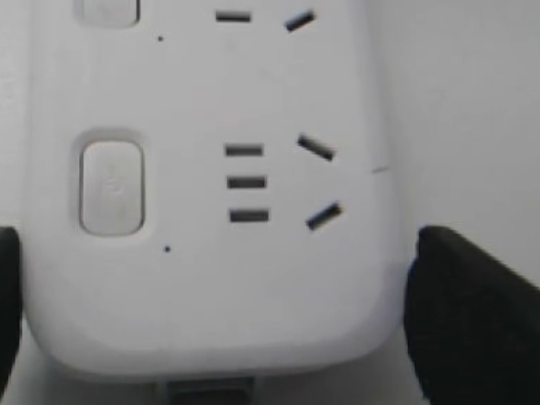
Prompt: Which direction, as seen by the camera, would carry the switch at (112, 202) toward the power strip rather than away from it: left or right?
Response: right

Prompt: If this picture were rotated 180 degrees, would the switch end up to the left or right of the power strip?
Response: right

